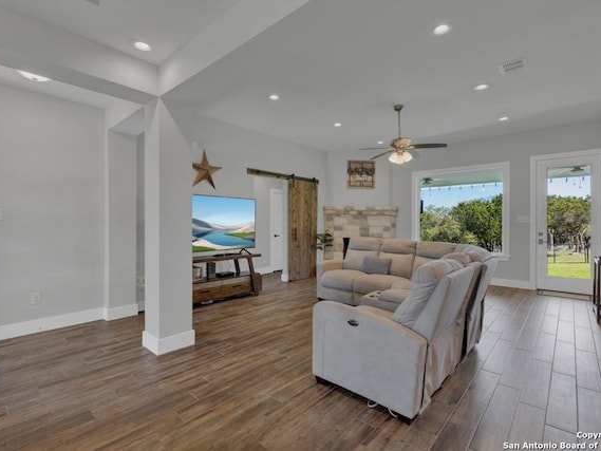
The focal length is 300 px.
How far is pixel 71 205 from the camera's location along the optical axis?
12.3 feet

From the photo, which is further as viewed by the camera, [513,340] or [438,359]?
[513,340]

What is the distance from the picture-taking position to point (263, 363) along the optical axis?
266 centimetres

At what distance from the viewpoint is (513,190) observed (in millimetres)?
5487

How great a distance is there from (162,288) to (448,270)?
98.2 inches

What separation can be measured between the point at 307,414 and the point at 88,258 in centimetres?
343

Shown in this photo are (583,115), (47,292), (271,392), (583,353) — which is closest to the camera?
(271,392)

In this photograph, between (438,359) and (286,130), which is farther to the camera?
(286,130)

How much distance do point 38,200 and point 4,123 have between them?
0.85 m

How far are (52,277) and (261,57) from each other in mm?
3463

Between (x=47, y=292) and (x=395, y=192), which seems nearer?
(x=47, y=292)

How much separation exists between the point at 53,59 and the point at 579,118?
668cm

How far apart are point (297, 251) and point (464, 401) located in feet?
14.5

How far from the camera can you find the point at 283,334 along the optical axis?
334cm

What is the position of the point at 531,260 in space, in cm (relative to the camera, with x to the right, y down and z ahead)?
(414, 62, 529)

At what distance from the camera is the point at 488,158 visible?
18.8ft

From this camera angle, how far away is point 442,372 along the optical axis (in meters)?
2.18

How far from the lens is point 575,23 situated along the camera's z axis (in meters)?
2.39

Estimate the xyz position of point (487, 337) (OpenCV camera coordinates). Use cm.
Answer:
(201, 120, 320)

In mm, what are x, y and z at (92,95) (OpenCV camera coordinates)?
(-2369, -1483, 3517)

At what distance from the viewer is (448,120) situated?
480cm

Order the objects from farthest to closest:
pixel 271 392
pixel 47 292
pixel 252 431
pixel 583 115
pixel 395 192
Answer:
pixel 395 192 → pixel 583 115 → pixel 47 292 → pixel 271 392 → pixel 252 431

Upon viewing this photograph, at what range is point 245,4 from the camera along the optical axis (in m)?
2.09
